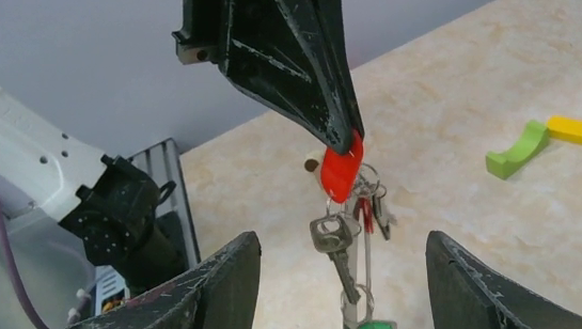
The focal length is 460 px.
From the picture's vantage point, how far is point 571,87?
1.800ft

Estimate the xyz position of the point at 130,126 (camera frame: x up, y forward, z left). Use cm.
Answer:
(6.1, 80.0, 25.8)

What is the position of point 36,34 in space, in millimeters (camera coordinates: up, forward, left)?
(178, 694, 347)

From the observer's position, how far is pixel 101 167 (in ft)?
1.591

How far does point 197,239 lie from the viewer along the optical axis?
1.976 feet

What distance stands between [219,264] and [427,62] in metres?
0.672

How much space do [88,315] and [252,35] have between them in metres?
0.467

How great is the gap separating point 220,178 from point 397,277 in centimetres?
33.0

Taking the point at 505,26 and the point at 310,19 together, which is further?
the point at 505,26

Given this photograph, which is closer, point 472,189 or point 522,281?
point 522,281

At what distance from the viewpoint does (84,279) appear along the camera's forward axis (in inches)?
24.40

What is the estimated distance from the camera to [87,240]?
48.4cm

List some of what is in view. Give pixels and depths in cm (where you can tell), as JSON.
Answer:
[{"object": "metal key", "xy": [335, 245], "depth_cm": 23.4}, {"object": "red tag", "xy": [341, 171], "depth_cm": 22.6}, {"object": "thin grey keyring", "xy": [351, 319]}]

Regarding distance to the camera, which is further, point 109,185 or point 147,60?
point 147,60

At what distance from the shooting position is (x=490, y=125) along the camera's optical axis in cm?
55.2

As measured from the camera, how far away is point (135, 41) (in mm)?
733

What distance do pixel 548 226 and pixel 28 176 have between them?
1.602 ft

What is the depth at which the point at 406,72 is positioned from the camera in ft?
2.351
